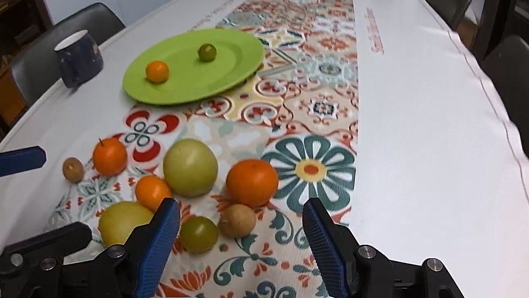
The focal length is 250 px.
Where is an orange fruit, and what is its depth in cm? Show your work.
Pixel: (252, 180)
Edge pixels: (228, 174), (276, 190)
Size in pixels = √((276 − 228)² + (190 − 174)²) = 51 px
Real size ≈ 4.0 cm
Depth = focal length × real size ÷ size in pixels = 250 × 4.0 ÷ 51 = 19.6 cm
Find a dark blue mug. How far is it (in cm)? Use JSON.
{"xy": [78, 52], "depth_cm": 36.8}
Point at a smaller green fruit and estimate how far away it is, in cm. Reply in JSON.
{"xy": [207, 52], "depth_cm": 35.8}
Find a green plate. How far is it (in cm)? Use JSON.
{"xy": [193, 79], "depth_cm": 34.5}
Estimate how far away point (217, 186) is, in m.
0.223
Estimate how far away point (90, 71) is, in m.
0.405
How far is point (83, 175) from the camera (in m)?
0.243
